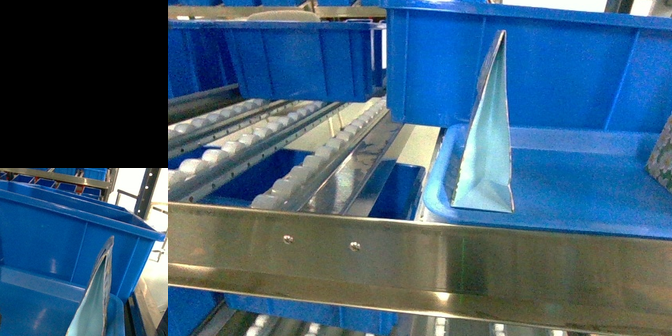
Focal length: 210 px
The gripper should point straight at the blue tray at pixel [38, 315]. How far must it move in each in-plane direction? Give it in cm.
Left 6.1 cm and down 18.9 cm

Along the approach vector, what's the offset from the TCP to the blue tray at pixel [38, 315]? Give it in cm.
18.6 cm

